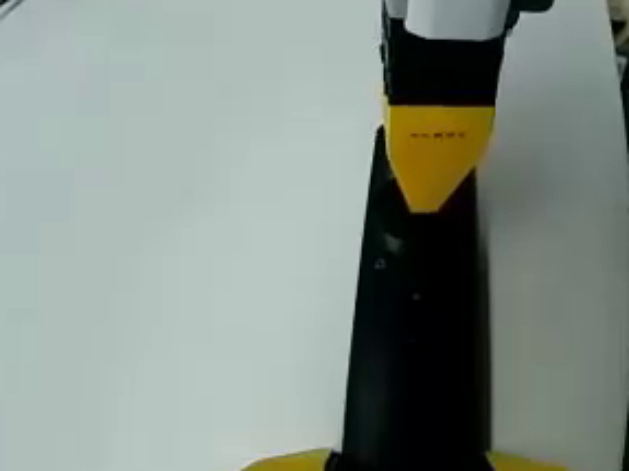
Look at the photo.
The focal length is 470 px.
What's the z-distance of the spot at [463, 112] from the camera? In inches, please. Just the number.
4.1
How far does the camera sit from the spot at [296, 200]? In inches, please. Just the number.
6.9
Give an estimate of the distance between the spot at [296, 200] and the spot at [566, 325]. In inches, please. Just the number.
4.1
